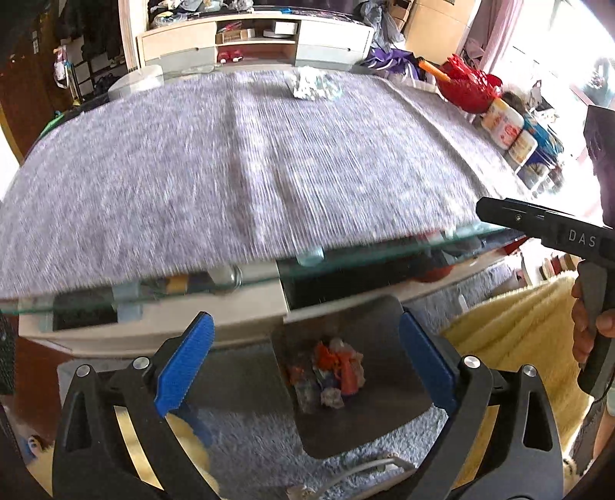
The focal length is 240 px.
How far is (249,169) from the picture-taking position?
200 millimetres

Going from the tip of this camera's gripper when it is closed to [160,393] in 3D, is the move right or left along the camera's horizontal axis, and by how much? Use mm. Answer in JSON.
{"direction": "left", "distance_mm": 47}

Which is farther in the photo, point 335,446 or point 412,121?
point 412,121

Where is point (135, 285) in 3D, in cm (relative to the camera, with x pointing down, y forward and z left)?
(2.7, 13.5, 12.3)

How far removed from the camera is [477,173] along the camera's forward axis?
0.897 feet

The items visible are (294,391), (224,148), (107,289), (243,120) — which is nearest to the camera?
(107,289)

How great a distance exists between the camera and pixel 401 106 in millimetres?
347

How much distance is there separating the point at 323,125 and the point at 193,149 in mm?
156

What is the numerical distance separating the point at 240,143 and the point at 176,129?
98 millimetres

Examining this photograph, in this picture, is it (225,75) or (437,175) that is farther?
(225,75)

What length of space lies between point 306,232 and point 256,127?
153 mm

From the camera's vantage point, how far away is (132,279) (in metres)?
0.14

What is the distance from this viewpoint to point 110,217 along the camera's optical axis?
157mm

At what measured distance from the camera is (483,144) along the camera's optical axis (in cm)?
35.8

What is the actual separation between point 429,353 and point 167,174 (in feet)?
0.79

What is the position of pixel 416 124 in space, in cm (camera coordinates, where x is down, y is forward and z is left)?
(-20.0, 31.8, -17.5)

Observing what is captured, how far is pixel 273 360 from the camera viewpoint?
0.46 meters

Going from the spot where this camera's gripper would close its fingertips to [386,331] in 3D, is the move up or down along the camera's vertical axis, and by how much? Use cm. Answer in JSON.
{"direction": "down", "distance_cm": 8.2}

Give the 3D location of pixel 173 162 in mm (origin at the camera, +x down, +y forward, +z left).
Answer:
(-85, 198, 135)

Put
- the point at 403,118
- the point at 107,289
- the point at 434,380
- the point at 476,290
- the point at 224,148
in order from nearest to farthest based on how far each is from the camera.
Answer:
the point at 434,380
the point at 107,289
the point at 224,148
the point at 403,118
the point at 476,290

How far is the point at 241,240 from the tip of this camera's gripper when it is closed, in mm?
71

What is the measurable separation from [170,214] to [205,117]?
0.16m

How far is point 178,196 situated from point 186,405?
450mm

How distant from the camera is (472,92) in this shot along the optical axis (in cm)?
39.0

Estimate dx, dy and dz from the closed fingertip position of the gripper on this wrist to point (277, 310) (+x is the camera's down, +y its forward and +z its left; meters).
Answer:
(0.049, 0.178, 0.041)

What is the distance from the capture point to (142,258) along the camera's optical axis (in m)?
0.14

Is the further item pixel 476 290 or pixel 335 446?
pixel 476 290
